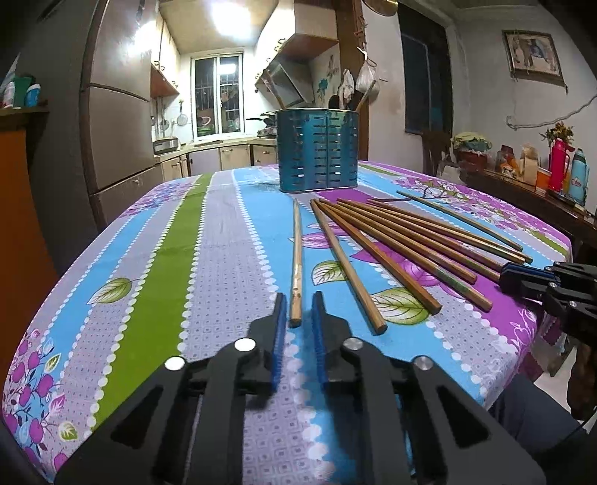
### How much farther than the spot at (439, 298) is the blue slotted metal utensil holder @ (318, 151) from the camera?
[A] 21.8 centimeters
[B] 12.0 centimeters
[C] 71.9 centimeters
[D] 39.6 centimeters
[A] 21.8 centimeters

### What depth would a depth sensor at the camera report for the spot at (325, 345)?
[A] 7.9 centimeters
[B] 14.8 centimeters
[A] 7.9 centimeters

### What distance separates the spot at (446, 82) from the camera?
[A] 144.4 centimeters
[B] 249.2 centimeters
[A] 144.4 centimeters

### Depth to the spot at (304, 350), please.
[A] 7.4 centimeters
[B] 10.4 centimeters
[B] 10.4 centimeters

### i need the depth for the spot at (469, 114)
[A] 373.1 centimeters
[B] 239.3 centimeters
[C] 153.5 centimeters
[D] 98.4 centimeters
[C] 153.5 centimeters

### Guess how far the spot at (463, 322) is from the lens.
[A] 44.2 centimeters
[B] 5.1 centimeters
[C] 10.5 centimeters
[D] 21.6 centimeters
[C] 10.5 centimeters

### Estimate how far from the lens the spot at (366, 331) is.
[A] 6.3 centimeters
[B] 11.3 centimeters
[B] 11.3 centimeters

